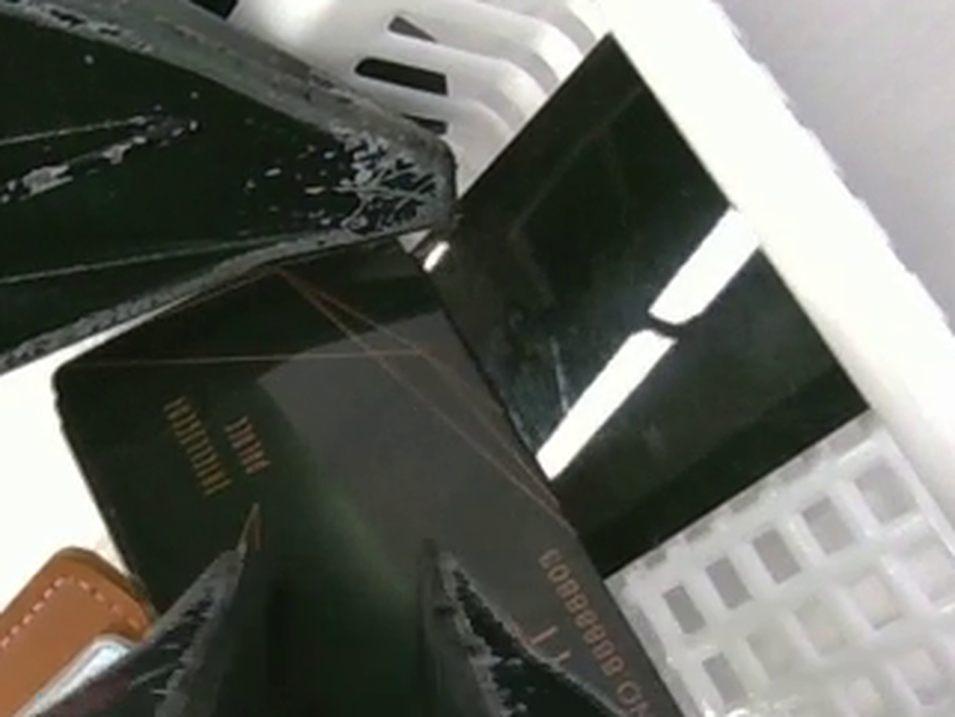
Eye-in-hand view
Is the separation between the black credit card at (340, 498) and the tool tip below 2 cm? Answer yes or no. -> yes
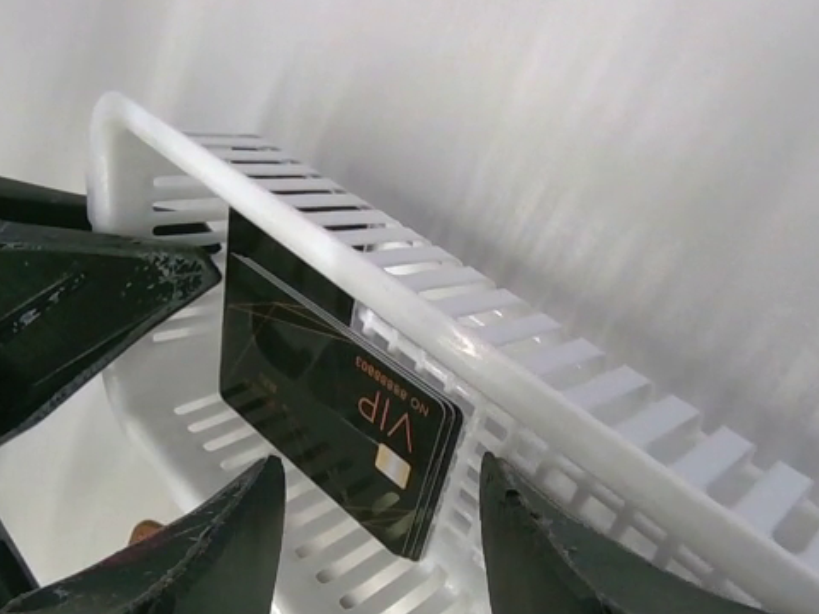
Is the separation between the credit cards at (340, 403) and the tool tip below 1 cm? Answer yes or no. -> no
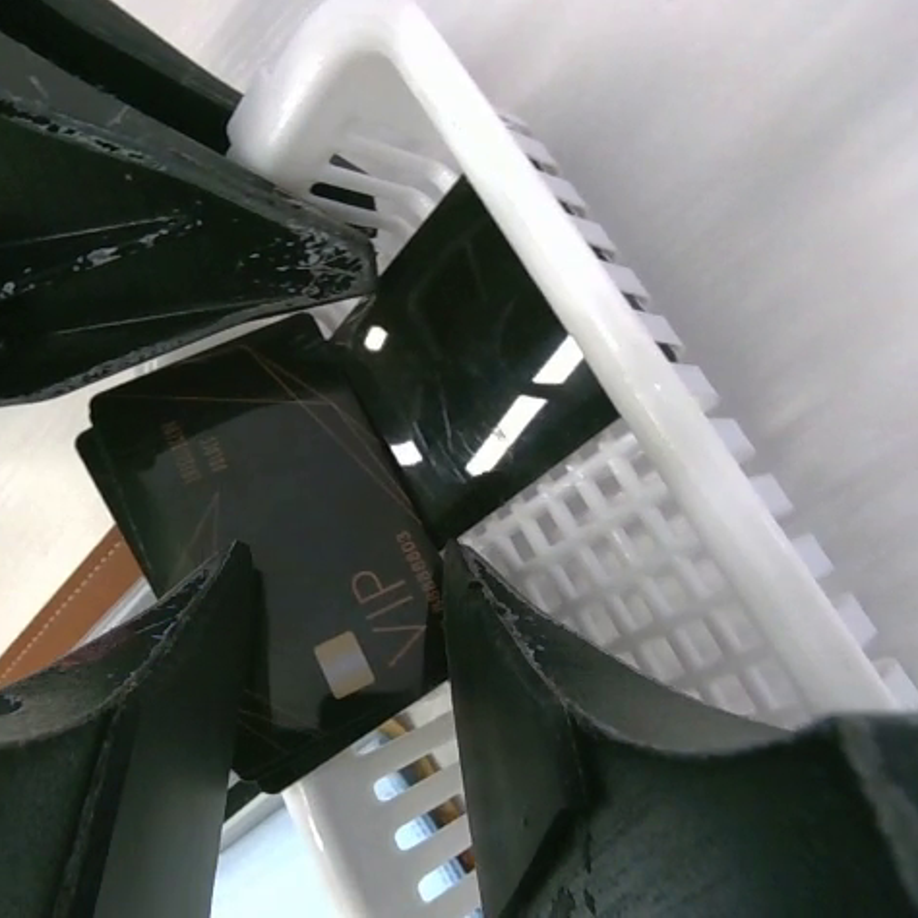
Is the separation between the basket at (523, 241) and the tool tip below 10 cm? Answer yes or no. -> yes
